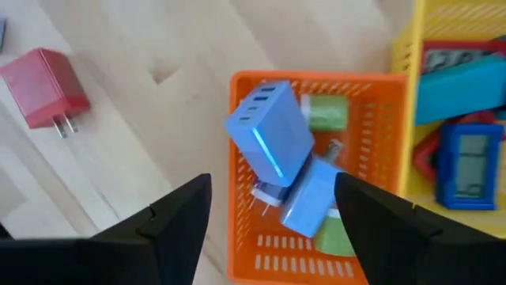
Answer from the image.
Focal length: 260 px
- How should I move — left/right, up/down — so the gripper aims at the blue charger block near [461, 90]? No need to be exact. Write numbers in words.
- Thirteen centimetres right, three centimetres up
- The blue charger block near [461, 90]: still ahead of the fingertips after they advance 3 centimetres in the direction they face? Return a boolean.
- True
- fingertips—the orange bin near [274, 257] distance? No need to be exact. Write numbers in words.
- Thirteen centimetres
